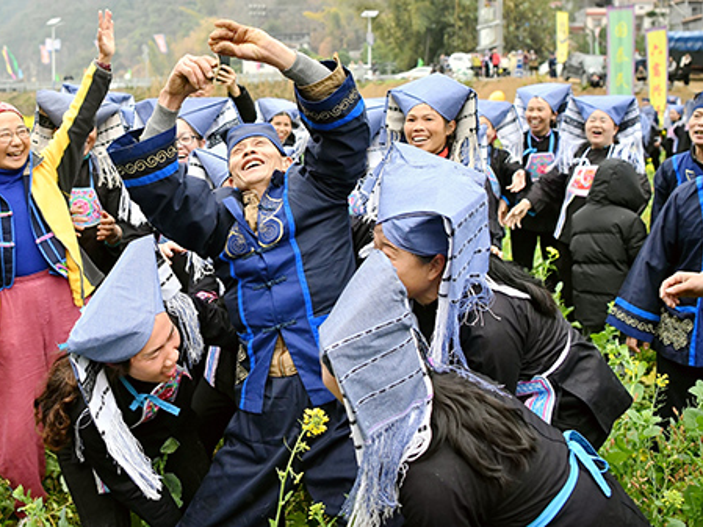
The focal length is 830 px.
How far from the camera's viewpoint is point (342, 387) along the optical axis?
177cm

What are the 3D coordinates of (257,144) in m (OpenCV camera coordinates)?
(-0.36, -0.46, 3.19)

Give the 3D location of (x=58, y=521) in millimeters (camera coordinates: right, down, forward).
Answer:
(-1199, 1058, 3351)

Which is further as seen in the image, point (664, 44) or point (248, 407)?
point (664, 44)

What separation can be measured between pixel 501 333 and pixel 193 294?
1.54m

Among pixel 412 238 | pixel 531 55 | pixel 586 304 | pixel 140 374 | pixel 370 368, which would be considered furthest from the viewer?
pixel 531 55

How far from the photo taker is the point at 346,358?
1.78 meters

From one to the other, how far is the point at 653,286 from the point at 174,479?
2397 mm

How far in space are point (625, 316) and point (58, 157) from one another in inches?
109

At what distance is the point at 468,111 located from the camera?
12.9 feet

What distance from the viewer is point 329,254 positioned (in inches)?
118

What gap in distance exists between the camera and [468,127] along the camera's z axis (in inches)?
156

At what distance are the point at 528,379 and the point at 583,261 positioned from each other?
3.25 meters

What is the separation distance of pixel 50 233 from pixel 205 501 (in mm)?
1400

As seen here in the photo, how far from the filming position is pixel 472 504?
181cm

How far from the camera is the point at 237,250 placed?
2956 mm

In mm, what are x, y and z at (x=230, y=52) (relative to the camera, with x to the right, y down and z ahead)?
(-370, -648, 2526)

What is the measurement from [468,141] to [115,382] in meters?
2.04

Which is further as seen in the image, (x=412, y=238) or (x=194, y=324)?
(x=194, y=324)

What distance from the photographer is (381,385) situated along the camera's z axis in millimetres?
1794

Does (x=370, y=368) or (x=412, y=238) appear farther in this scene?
(x=412, y=238)

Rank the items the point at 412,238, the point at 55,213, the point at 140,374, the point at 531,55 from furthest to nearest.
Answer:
the point at 531,55
the point at 55,213
the point at 140,374
the point at 412,238

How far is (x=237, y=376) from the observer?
306 centimetres
